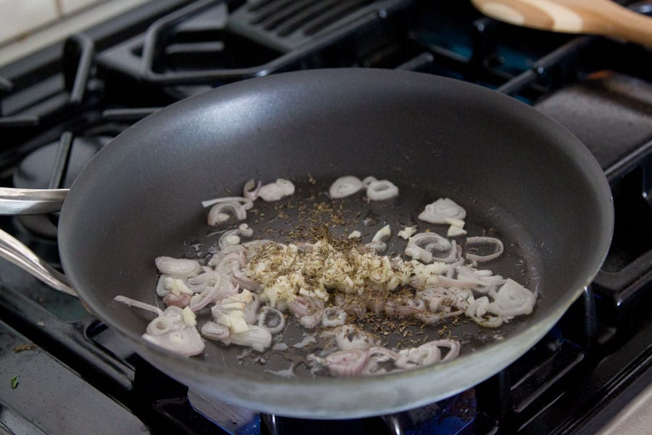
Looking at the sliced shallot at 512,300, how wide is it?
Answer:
Just about 2.8 centimeters.
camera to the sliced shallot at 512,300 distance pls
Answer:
67.7 centimeters or so.
